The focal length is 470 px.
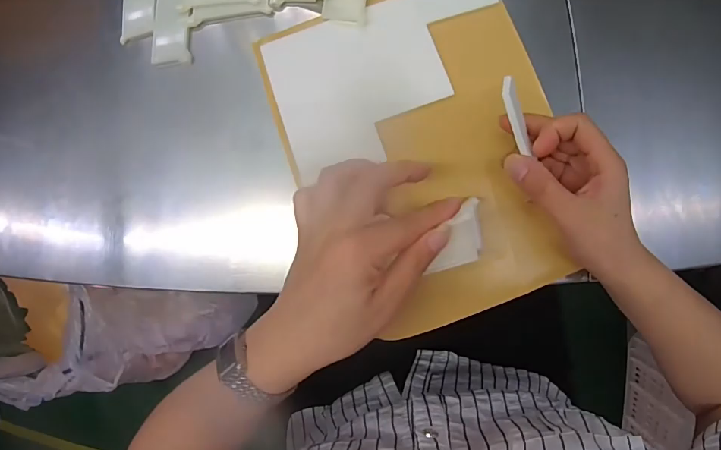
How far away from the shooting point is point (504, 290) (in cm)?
36.3

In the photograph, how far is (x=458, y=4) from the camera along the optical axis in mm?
355

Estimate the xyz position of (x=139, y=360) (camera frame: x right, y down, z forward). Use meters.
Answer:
(-0.477, 0.302, 0.909)

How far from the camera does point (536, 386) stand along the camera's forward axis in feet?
1.50

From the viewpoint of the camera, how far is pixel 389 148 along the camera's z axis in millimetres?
368

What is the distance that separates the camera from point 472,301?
14.50 inches

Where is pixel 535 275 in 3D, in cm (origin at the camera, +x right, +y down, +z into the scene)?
(14.0, 4.2, 35.9)

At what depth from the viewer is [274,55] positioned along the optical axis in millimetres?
368

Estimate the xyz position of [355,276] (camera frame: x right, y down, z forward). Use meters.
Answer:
(-0.003, 0.031, 0.281)

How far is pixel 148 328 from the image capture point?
2.442 ft

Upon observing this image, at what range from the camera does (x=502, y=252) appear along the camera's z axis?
361 mm

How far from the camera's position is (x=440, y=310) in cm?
37.4
